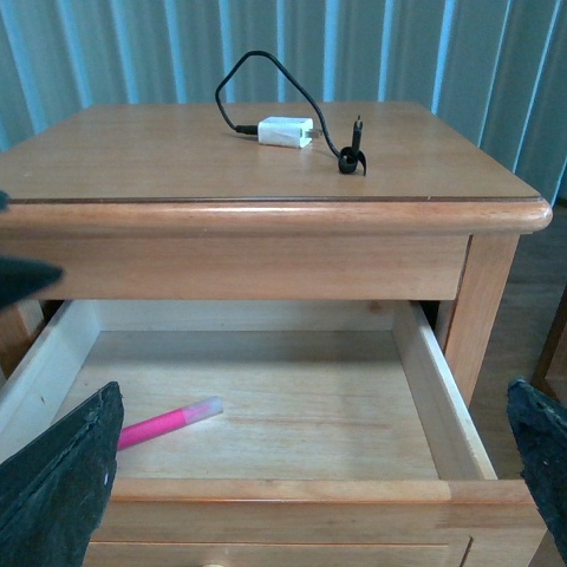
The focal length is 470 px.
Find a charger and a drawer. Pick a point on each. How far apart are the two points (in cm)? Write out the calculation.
Charger: at (286, 131), depth ≈ 46.1 cm
Drawer: at (246, 489), depth ≈ 24.6 cm
Difference in the image plane ≈ 26.1 cm
Depth difference = 46.1 - 24.6 = 21.5 cm
Straight-line distance = √(difference in the image plane² + depth difference²) = √(26.1² + 21.5²) = 33.8 cm
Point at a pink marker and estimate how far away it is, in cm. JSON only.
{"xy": [168, 423], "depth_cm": 41.6}
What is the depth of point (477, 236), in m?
0.354
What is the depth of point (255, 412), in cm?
43.1
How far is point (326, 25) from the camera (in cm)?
124.5
